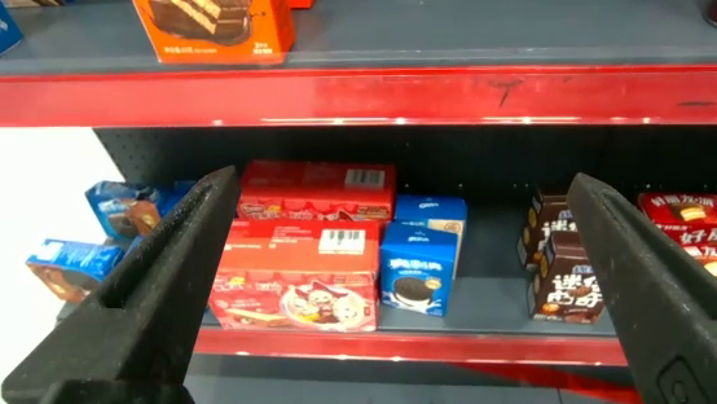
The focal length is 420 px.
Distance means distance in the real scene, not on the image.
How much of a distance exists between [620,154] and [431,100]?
571mm

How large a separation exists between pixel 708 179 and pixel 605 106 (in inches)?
24.76

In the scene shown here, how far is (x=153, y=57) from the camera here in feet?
1.123

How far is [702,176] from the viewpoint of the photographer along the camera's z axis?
738 mm

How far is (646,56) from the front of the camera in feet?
0.969

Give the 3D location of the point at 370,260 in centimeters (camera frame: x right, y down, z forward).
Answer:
(2.1, 8.7, 62.4)

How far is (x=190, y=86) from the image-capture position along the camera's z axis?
1.080ft

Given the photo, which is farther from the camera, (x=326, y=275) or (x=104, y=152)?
(x=104, y=152)

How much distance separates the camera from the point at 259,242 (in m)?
0.684

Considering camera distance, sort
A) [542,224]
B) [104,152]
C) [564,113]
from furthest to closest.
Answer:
1. [104,152]
2. [542,224]
3. [564,113]

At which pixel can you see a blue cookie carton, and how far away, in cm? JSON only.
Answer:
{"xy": [418, 263], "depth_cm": 64.8}

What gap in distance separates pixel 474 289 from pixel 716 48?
50.4 cm

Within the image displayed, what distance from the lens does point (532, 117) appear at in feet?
1.037

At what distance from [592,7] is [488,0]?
0.289 ft

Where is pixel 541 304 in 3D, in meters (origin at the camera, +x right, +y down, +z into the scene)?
(0.284, 0.159, 0.637)

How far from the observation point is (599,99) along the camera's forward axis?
1.003 feet

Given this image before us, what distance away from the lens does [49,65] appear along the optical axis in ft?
1.135

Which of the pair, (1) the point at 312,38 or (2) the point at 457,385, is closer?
(1) the point at 312,38
